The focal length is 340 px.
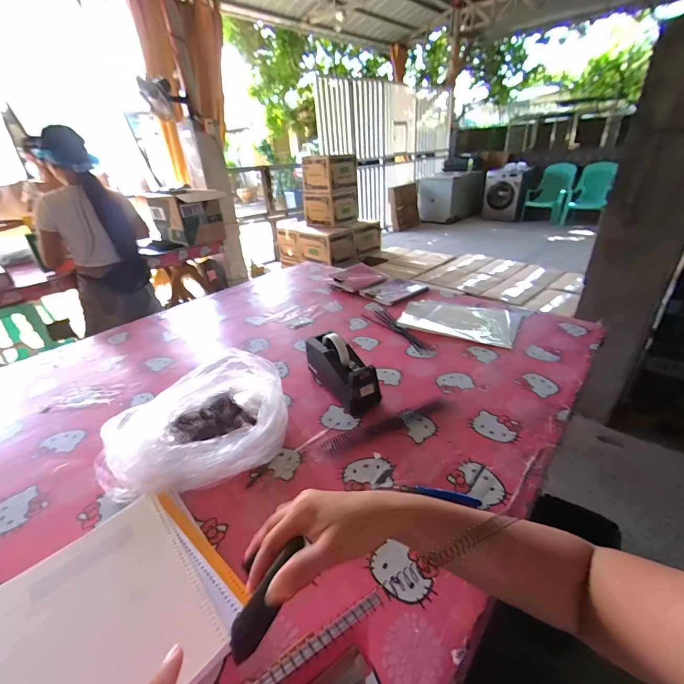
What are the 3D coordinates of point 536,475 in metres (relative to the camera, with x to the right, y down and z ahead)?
(0.311, 0.213, 0.541)

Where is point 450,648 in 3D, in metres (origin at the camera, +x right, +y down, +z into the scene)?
(0.119, 0.334, 0.369)

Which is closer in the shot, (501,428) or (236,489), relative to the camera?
(236,489)

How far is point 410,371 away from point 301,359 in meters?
0.280

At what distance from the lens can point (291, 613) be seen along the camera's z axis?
15.79 inches

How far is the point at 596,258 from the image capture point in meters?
1.516

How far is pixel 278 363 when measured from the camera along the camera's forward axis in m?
0.870

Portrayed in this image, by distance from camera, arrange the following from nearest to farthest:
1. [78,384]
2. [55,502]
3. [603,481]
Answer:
[55,502], [78,384], [603,481]

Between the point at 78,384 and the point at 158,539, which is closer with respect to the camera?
the point at 158,539

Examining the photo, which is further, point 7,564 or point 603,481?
point 603,481

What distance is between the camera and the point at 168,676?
0.181 meters

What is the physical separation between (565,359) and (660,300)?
1.272 metres

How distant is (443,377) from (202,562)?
1.886 feet

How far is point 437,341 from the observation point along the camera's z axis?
91.5cm

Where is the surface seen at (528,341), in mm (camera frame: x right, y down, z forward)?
(487, -1, 883)

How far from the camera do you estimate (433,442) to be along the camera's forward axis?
616 millimetres

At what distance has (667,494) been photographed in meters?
1.407

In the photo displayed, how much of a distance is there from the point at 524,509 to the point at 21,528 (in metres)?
0.759

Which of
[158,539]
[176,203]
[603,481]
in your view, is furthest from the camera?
[176,203]

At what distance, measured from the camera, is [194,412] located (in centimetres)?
69.6

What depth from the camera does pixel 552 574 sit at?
29.6 centimetres

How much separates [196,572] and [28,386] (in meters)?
0.785

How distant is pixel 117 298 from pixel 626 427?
2743 millimetres
